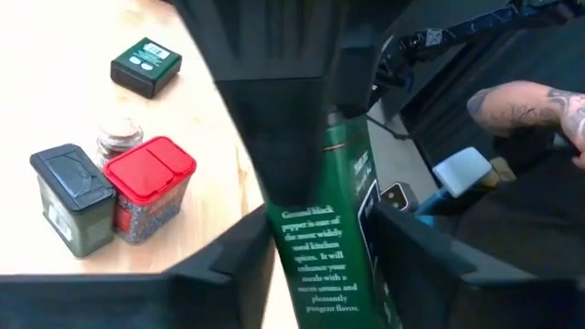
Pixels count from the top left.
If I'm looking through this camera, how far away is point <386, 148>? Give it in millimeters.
Approximately 2154 mm.
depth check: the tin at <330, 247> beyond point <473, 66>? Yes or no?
No
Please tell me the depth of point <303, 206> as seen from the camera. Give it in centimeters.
I'd say 8.2 cm.
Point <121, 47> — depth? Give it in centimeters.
Looks like 42.7 cm.
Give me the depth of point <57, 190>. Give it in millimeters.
Point <57, 190> sits about 201 mm away.
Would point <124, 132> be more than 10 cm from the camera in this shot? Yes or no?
Yes
